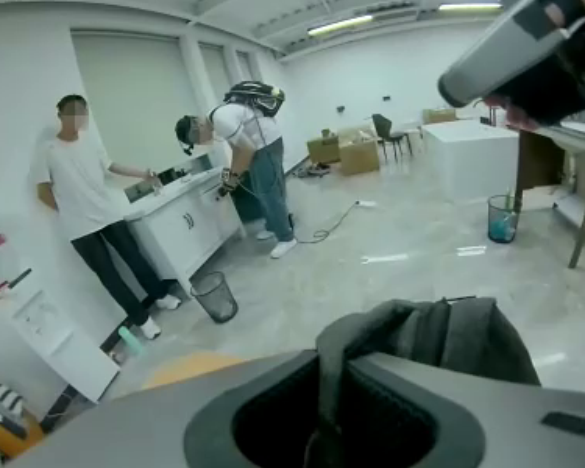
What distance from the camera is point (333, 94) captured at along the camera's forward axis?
187.14 inches

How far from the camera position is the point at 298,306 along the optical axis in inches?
50.85

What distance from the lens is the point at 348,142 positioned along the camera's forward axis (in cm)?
323.7

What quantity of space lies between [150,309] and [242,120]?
159.3 cm

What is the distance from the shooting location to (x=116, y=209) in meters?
1.481

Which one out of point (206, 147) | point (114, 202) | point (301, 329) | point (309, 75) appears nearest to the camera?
point (301, 329)

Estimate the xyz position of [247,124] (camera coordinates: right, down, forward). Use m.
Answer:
(-0.309, -0.722, 1.478)

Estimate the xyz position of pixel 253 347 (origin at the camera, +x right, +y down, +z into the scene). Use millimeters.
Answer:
(-209, 573, 1130)

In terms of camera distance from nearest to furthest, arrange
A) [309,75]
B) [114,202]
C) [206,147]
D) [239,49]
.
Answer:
[114,202]
[206,147]
[239,49]
[309,75]

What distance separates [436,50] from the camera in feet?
11.732

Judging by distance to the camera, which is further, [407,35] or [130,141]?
[407,35]

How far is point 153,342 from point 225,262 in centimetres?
86.8

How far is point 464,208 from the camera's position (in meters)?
1.606

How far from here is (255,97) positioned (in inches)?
57.32

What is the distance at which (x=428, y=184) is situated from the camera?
2.203 m

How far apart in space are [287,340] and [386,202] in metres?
1.624

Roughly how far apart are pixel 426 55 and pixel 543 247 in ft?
16.029

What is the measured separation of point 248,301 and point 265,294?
0.396ft

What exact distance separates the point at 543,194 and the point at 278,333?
7.963 ft

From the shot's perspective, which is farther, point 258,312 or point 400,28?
point 400,28

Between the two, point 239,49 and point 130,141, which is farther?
point 239,49

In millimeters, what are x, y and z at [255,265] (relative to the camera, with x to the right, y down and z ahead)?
(-296, 249, 1838)

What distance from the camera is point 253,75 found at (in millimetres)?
3849
